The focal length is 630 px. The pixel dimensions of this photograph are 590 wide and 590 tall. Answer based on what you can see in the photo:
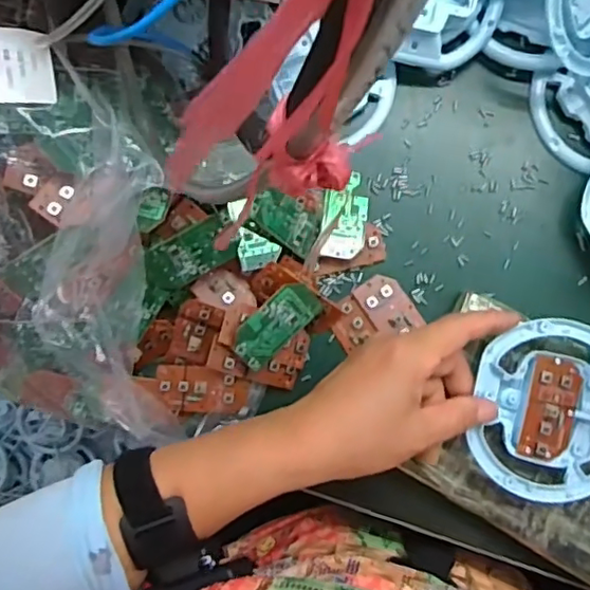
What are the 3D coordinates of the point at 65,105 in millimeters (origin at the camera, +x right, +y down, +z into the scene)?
(-125, -103, 342)

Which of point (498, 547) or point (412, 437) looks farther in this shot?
point (498, 547)

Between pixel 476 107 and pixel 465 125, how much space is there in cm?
1.4

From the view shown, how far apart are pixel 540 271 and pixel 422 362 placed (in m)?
0.137

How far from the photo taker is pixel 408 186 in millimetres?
421

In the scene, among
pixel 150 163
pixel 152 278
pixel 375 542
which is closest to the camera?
pixel 150 163

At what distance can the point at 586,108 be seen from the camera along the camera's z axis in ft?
1.330

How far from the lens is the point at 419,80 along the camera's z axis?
42.9 cm

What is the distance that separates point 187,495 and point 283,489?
0.051 m

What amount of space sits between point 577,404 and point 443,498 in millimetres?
101

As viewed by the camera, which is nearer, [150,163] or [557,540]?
[150,163]

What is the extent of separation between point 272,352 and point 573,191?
0.738 ft

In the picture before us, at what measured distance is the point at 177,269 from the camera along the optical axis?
15.05 inches

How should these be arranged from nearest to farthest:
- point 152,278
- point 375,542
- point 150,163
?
point 150,163, point 152,278, point 375,542

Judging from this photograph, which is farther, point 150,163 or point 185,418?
point 185,418

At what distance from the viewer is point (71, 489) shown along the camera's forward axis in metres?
0.349

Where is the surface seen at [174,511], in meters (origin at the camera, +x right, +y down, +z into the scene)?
(-0.063, 0.114, 0.332)

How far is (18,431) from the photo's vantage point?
0.963m

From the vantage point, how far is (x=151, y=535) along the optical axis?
1.089 ft

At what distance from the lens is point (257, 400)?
413mm

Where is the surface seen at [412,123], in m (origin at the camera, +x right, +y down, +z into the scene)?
(0.079, -0.115, 0.422)

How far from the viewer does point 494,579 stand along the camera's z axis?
0.447 meters

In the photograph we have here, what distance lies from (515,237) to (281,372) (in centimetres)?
17.8
